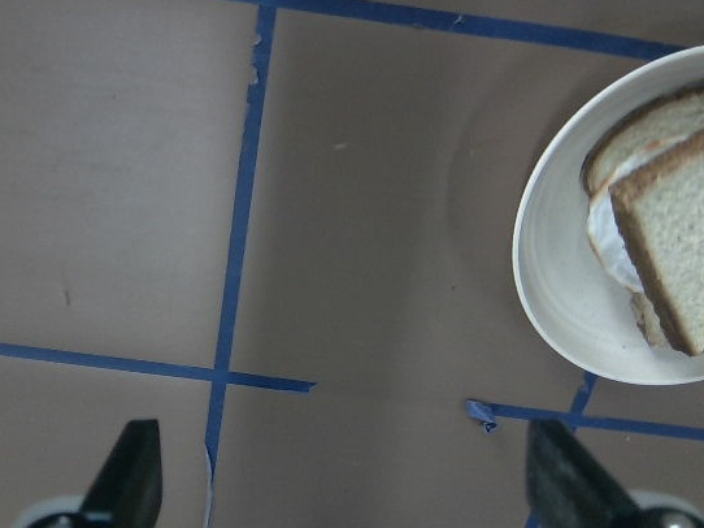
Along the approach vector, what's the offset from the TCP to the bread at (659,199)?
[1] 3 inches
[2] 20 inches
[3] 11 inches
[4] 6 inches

[4] 6 inches

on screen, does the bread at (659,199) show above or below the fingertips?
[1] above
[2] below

[1] above

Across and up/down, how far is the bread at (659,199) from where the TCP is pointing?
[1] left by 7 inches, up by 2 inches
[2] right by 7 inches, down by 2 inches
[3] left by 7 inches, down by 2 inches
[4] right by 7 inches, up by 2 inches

[4] right by 7 inches, up by 2 inches

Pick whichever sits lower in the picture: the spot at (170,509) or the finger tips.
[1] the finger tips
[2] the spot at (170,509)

[2] the spot at (170,509)

